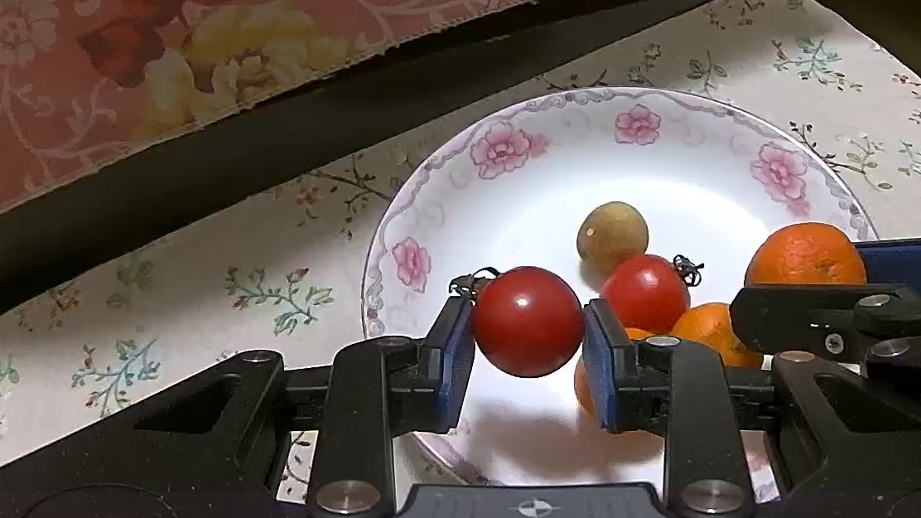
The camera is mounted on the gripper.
width check, the red tomato at (x=528, y=314) vs 6.4 centimetres: is it wider
[A] No
[B] Yes
Answer: [A]
Please tell me the depth of the pink floral sheet at (x=64, y=34) as seen from the camera.
[A] 7.4 centimetres
[B] 19.1 centimetres
[C] 11.9 centimetres
[D] 30.6 centimetres
Answer: [B]
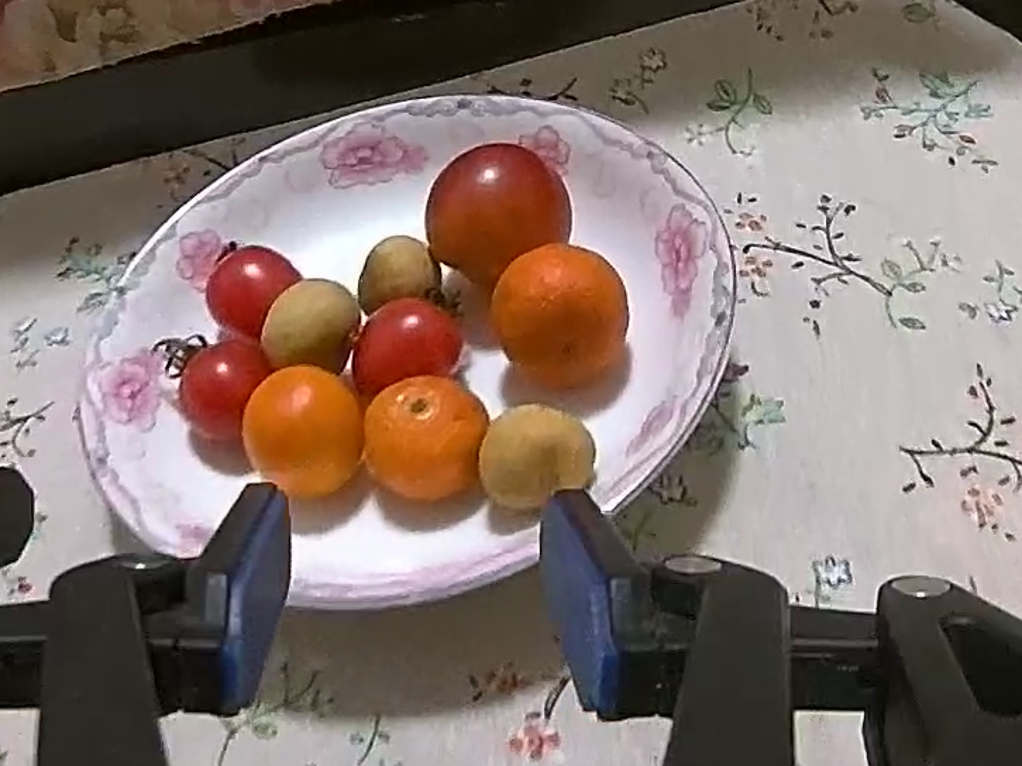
width check, the orange fruit at (x=561, y=304) vs 7 centimetres: is it wider
[A] Yes
[B] No
Answer: [B]
Please tell me the depth of the big red tomato at (x=499, y=202) as seen from the camera.
[A] 16.1 centimetres
[B] 52.8 centimetres
[C] 29.2 centimetres
Answer: [C]
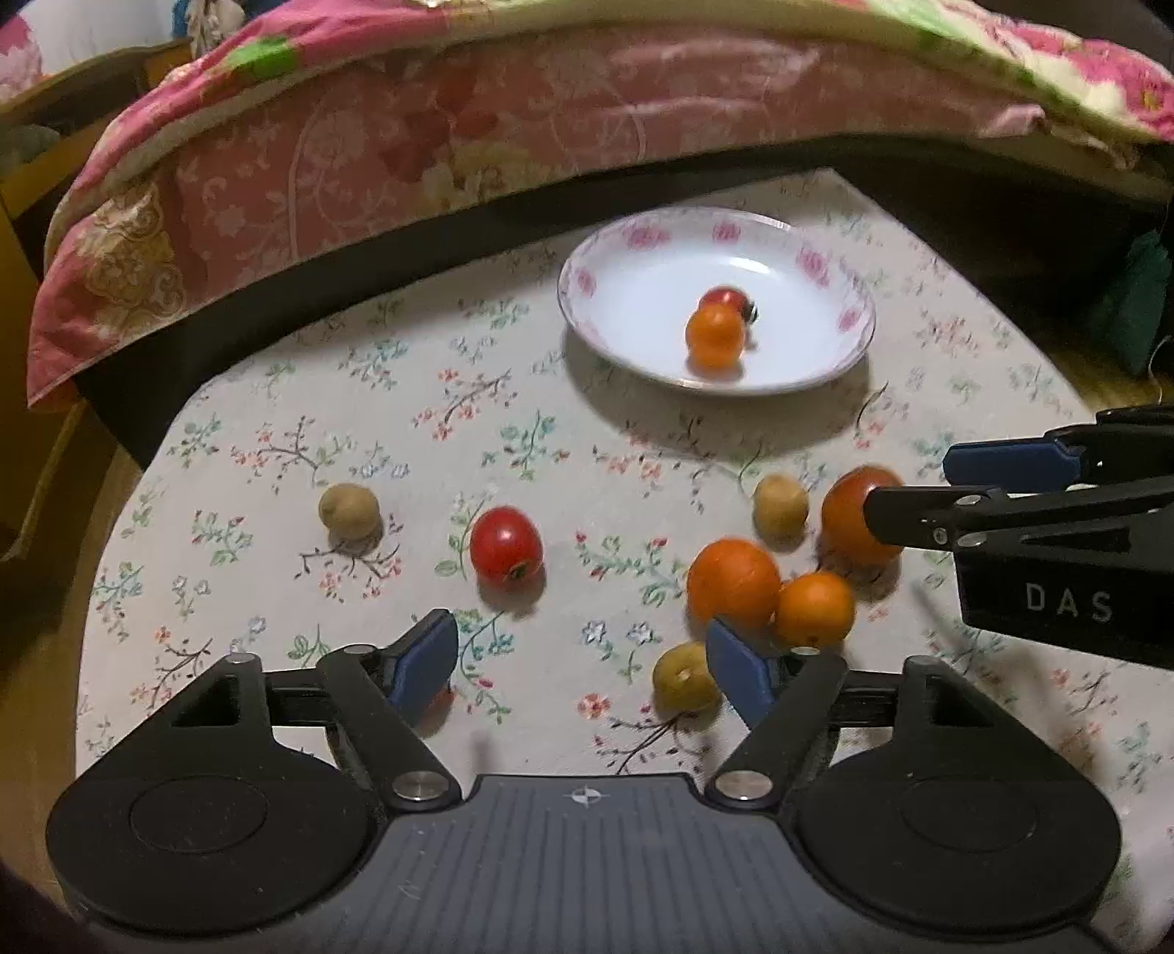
width check, the cherry tomato at (x=503, y=541) vs 4 centimetres: is it wider
[A] No
[B] Yes
Answer: [A]
Please tell me the depth of the red tomato at (x=719, y=296) as seen from the camera.
[A] 28.7 centimetres
[B] 15.0 centimetres
Answer: [A]
